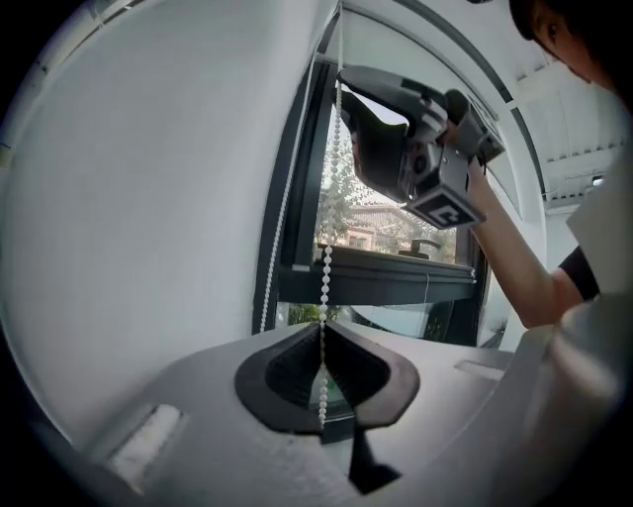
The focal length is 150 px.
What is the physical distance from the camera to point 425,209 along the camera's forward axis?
0.400ft

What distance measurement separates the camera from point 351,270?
28.9 centimetres

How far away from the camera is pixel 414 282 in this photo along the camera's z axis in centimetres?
33.4

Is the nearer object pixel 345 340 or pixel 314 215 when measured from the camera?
pixel 345 340

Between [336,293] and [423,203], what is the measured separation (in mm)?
220

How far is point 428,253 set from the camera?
1.272 feet

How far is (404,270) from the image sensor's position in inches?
12.66

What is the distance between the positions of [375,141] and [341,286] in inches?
9.65

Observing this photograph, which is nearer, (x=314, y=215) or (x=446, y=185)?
(x=446, y=185)

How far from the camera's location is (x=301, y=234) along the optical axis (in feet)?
0.858

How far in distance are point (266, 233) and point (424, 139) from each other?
22.5 centimetres

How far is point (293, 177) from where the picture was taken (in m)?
0.255

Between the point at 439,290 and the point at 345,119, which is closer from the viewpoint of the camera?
the point at 345,119

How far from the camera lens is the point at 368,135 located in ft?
0.472

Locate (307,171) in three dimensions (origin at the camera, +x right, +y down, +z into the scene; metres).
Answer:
(-0.020, -0.151, 0.262)

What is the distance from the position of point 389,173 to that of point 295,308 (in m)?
0.303

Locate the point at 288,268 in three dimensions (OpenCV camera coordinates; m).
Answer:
(-0.053, 0.031, 0.263)

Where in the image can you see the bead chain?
(327, 278)
